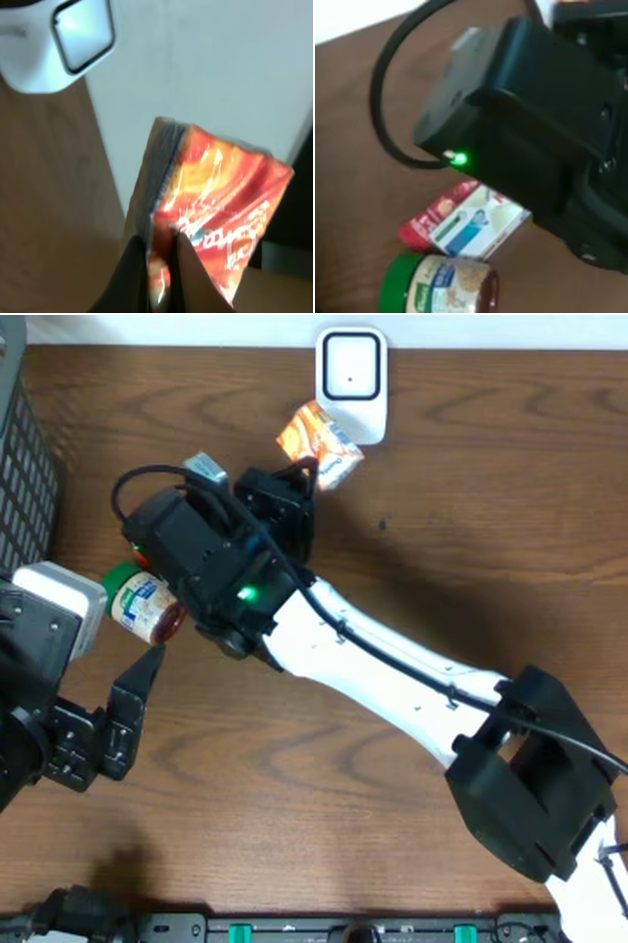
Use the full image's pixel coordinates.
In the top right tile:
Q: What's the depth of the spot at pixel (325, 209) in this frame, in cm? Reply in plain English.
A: The picture puts the spot at pixel (325, 209) at a depth of 60.7 centimeters.
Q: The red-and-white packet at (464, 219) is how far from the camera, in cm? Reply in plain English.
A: The camera's distance to the red-and-white packet at (464, 219) comes out to 53.9 centimeters.
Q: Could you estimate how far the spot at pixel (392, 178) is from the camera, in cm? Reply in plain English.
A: The spot at pixel (392, 178) is at a depth of 60.9 centimeters.
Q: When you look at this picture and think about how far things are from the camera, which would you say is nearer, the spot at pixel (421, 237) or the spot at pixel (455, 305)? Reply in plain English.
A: Weighing the spot at pixel (421, 237) against the spot at pixel (455, 305) for camera distance, the nearer is the spot at pixel (455, 305).
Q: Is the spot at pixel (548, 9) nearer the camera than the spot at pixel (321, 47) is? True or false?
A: true
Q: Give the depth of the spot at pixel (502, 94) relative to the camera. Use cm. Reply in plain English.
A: The depth of the spot at pixel (502, 94) is 19.2 centimeters.
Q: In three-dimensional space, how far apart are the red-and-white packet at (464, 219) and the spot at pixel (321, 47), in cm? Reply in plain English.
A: The vector from the red-and-white packet at (464, 219) to the spot at pixel (321, 47) has a length of 33.6 centimeters.
